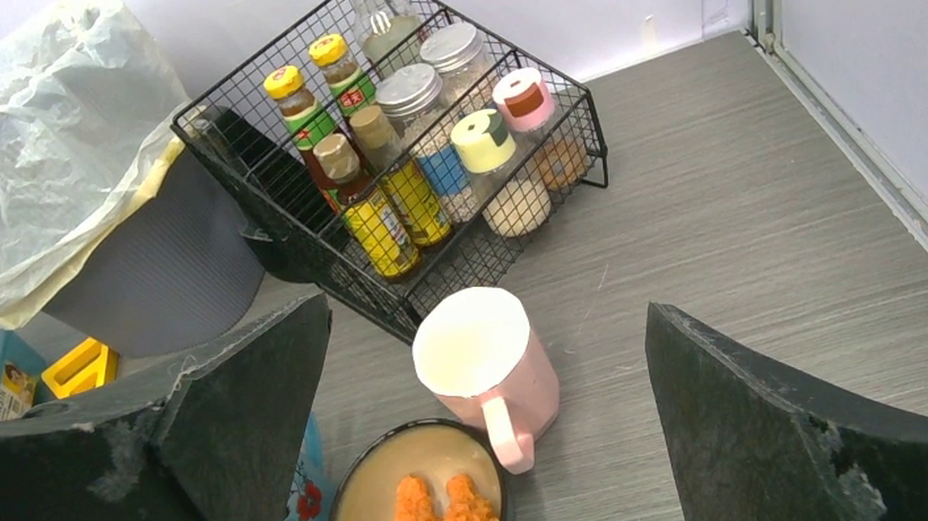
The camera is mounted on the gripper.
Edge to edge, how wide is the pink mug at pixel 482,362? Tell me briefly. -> Around 7.3 cm, I'd say.
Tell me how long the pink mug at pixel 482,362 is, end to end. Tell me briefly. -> Probably 11.7 cm.
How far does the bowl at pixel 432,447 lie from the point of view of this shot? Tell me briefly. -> Roughly 40.7 cm.
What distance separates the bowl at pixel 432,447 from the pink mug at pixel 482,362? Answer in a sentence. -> My estimate is 9.3 cm.
